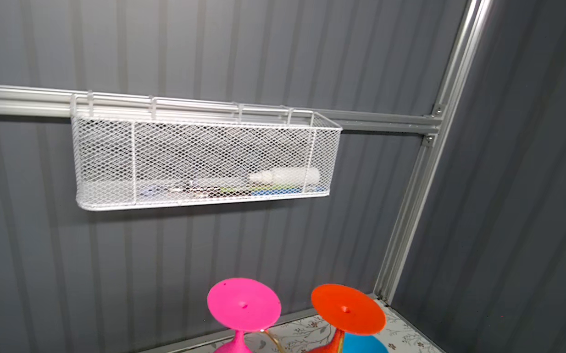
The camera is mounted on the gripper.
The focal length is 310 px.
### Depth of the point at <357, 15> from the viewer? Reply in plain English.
Measured from the camera, the point at <357, 15> is 24.6 inches away.

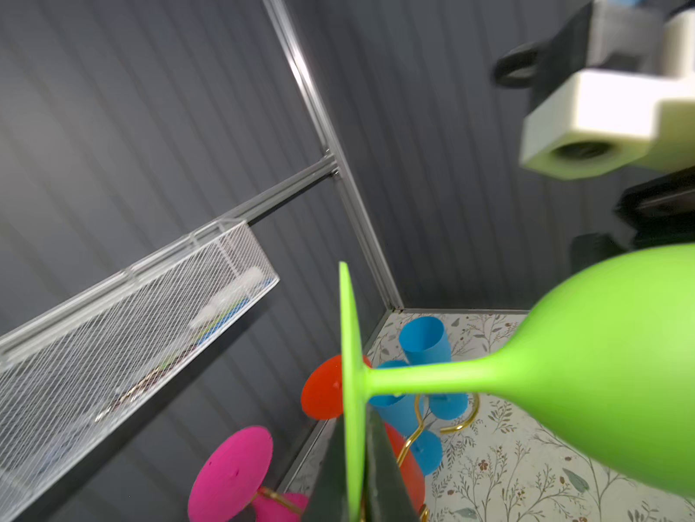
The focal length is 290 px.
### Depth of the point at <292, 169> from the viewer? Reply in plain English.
Measured from the camera, the point at <292, 169> is 27.4 inches away.

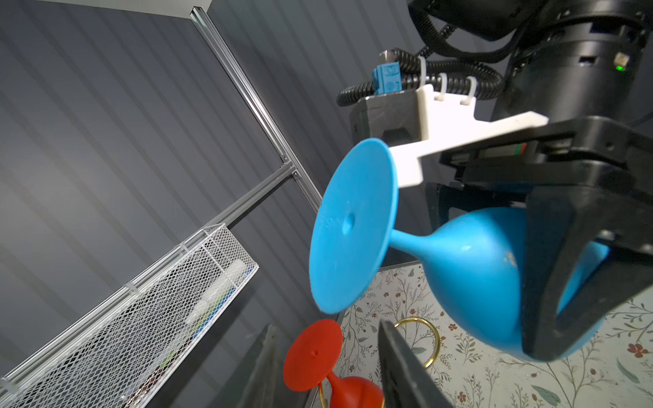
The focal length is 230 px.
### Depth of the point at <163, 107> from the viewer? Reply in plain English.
Measured from the camera, the point at <163, 107> is 20.7 inches away.

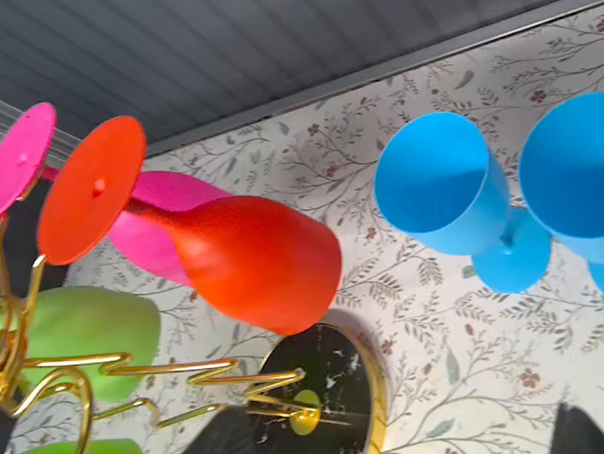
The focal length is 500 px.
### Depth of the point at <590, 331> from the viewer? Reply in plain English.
Measured from the camera, the point at <590, 331> is 14.4 inches away.

